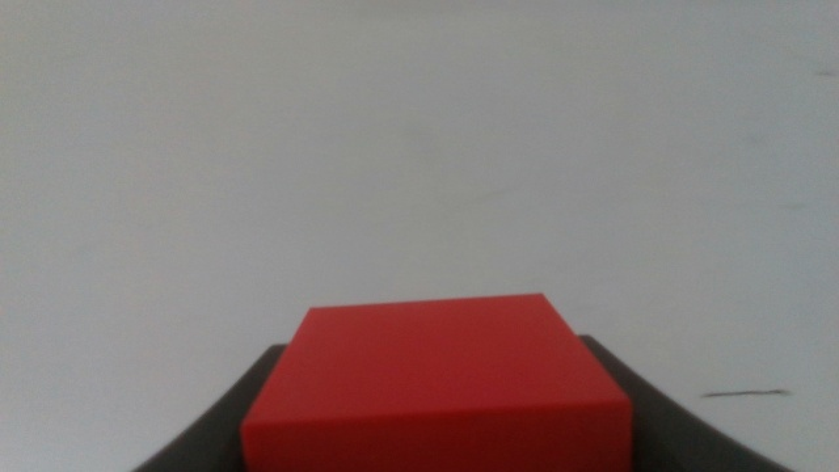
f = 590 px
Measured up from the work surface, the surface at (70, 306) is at 0.0 in.
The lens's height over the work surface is 9.2 in.
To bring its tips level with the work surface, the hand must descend 4.8 in.
